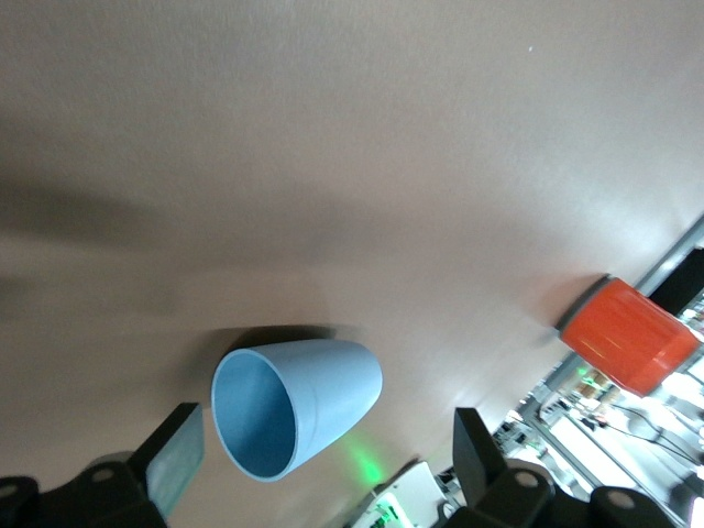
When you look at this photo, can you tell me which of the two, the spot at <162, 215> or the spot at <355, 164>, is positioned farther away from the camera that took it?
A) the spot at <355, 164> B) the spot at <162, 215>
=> A)
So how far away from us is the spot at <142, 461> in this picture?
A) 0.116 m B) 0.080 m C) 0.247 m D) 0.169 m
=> A)
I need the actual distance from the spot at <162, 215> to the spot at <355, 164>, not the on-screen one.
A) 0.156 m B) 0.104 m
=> B)
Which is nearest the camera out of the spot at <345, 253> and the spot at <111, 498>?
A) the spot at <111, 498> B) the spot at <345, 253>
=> A)
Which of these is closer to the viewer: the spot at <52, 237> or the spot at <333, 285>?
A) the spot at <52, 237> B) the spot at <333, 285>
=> A)
